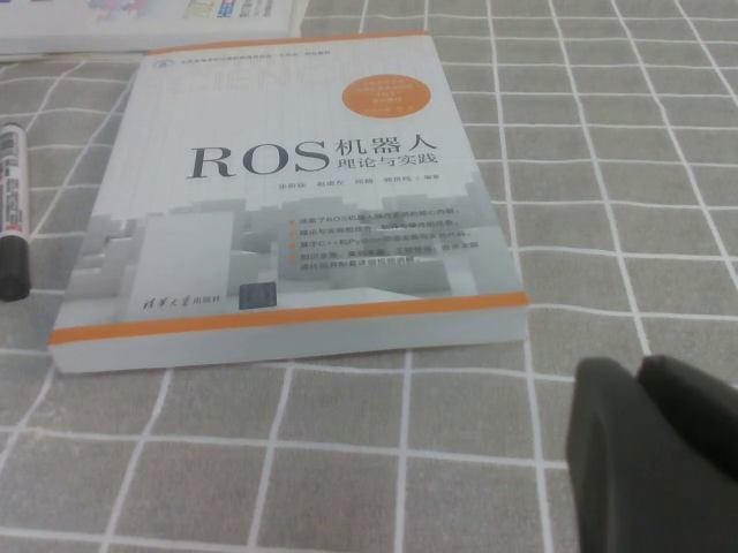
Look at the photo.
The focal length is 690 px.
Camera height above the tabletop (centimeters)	21.6
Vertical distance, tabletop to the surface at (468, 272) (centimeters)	2.2
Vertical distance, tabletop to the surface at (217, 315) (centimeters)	2.1
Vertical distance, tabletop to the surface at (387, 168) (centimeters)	2.2
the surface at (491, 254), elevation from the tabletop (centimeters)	2.2
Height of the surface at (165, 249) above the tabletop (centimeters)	2.2
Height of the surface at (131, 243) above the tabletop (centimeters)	2.1
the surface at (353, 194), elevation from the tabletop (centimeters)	2.2
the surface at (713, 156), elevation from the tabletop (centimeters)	0.0
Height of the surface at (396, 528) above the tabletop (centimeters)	0.0
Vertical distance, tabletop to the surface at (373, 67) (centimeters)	2.2
